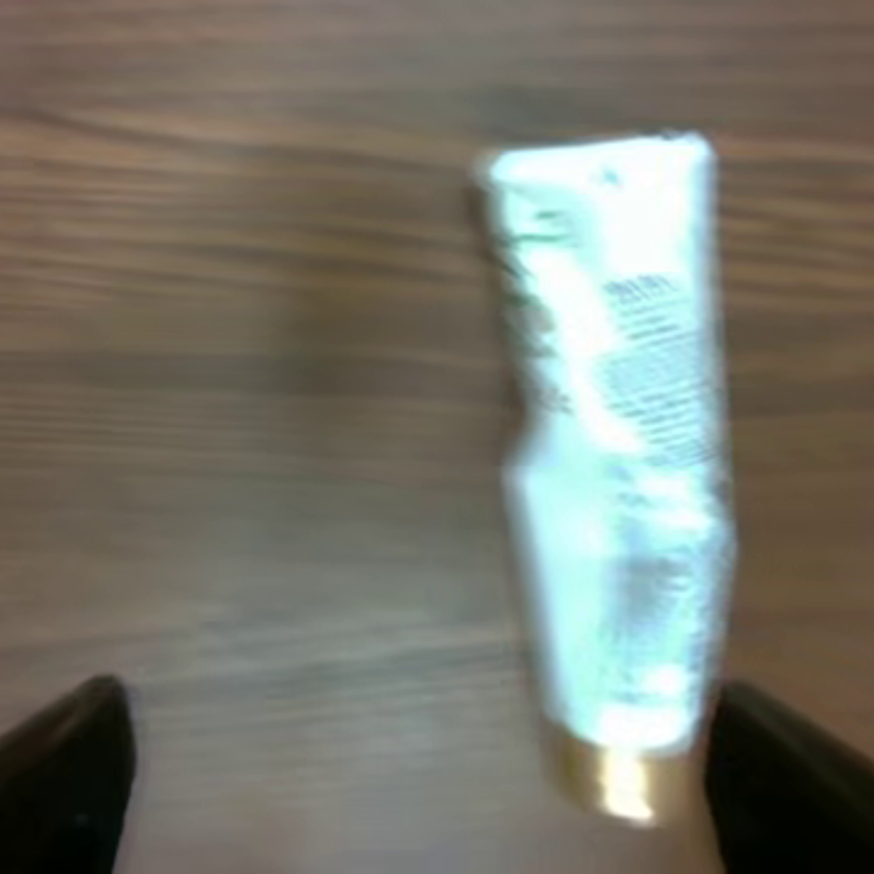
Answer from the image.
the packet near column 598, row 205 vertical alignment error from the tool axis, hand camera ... 3.6 centimeters up.
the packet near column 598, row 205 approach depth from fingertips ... 17.0 centimeters.
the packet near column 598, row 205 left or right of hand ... Right.
